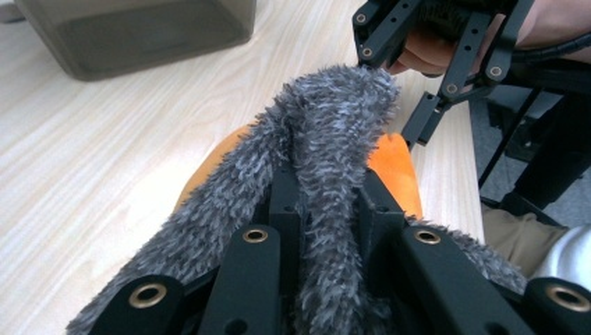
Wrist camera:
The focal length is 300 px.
Query: As seen in the photo, which lies farther from the camera: the point at (75, 98) or the point at (537, 187)?
A: the point at (537, 187)
B: the point at (75, 98)
Result: A
Query: What's the straight distance from the point at (555, 233) over to the point at (424, 21)?
A: 1.539 m
B: 0.541 m
C: 0.321 m
D: 0.913 m
Result: C
Query: Quick sanity check: the point at (357, 141) more than 0.19 m out from the camera?
A: Yes
B: No
Result: B
Query: Is the point at (420, 243) further back in the scene than the point at (555, 233)?
A: No
B: Yes
Result: A
Query: For this image, determine the depth of the point at (424, 21).
A: 0.092 m
B: 0.191 m
Result: B
Query: Estimate how far from the lens the point at (159, 180) is.
A: 0.229 m
B: 0.323 m
C: 0.648 m
D: 0.458 m
Result: A
